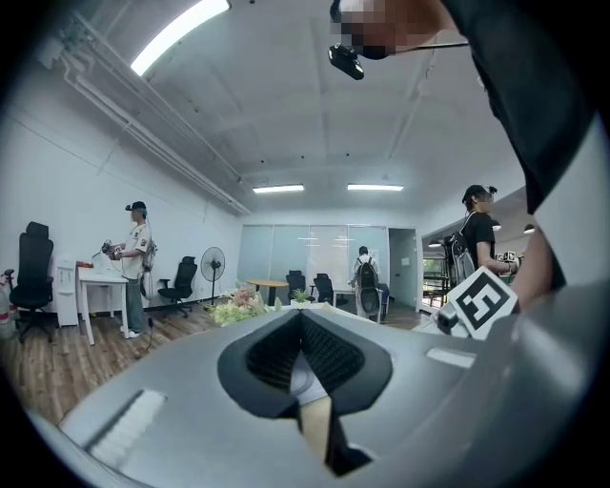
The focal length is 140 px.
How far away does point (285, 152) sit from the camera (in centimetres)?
329.3

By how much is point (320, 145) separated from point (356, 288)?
10.739ft

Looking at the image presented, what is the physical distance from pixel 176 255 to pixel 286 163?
358.2 centimetres

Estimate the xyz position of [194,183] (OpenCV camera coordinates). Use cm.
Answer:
(-269.7, -147.2, 291.6)

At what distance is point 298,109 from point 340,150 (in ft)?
4.63

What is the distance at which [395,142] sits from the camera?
2.59 m

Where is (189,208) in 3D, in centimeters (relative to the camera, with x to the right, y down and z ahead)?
(-271.2, -81.9, 283.1)

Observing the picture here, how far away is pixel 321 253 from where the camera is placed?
4200 millimetres

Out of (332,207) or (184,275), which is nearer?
(184,275)

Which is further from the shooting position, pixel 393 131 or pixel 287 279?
pixel 287 279

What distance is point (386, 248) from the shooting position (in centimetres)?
391.6

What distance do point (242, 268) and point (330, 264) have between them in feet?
9.32

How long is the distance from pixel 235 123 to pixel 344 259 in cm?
433.5

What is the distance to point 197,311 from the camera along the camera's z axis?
2.58 meters

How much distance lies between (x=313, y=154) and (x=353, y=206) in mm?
1988

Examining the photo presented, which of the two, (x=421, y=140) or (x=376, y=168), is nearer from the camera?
(x=421, y=140)

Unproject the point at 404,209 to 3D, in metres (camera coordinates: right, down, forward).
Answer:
(3.244, -1.084, 4.026)

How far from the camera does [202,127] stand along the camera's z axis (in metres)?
2.27

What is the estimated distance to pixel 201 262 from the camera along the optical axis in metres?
3.11

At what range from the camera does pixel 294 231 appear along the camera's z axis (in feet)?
14.66

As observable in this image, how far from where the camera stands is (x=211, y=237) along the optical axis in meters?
3.56
